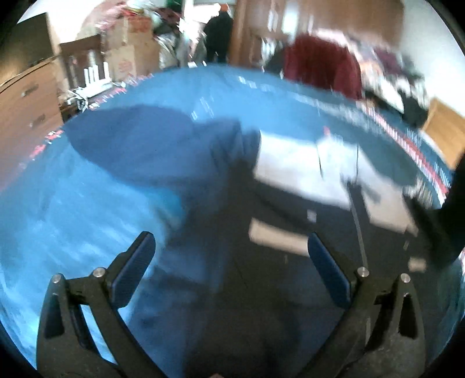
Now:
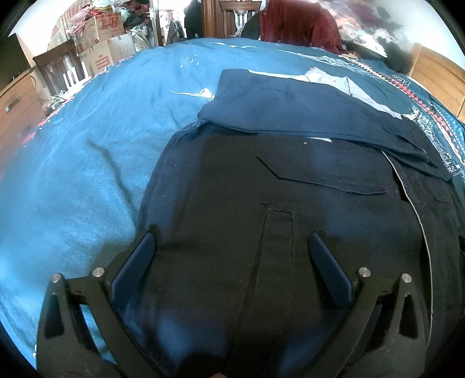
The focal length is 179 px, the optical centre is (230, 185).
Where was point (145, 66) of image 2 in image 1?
[162, 104]
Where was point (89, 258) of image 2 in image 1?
hidden
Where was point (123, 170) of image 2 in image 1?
hidden
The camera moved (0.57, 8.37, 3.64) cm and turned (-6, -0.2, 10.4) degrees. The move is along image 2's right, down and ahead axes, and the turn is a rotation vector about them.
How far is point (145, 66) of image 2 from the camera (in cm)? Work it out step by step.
Same point in image 1: (162, 104)
Lens distortion: too large to triangulate
Depth by eye: about 32.9 cm
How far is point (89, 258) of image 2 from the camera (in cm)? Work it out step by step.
Same point in image 1: hidden, so can't triangulate
Depth by eye: about 8.7 cm
